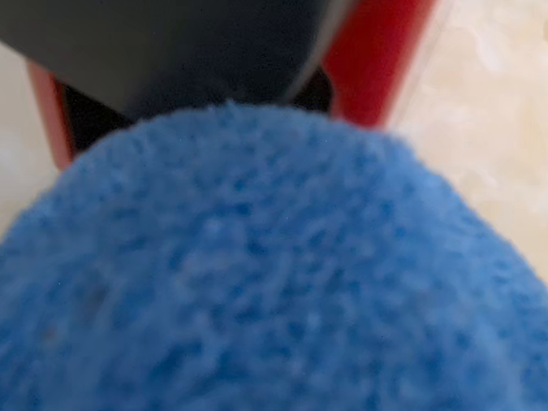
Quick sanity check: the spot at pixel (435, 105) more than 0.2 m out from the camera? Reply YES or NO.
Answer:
YES
